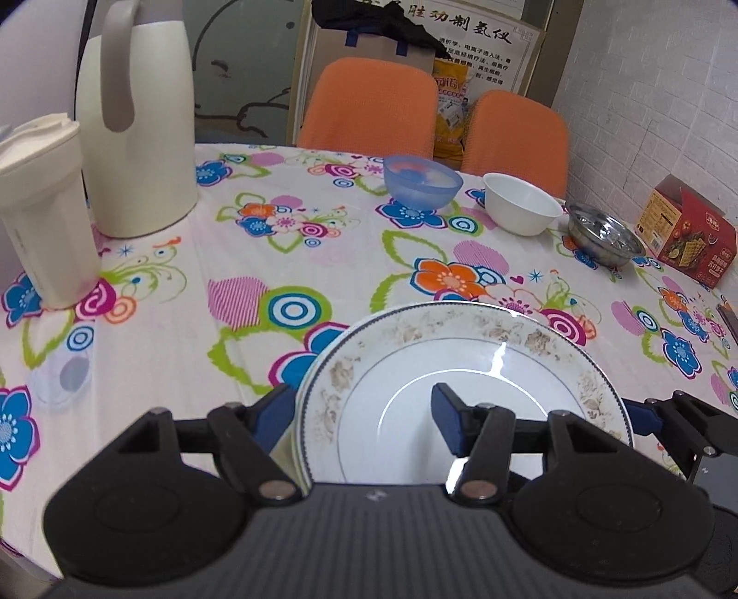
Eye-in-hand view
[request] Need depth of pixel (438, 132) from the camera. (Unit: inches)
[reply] 47.1 inches
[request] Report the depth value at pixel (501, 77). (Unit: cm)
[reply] 116.8 centimeters
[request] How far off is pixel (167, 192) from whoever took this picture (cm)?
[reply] 28.1 centimeters
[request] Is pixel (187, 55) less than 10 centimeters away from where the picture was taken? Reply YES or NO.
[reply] NO
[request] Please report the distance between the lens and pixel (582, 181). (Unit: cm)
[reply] 106.7 centimeters
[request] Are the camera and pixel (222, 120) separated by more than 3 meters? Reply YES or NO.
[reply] NO
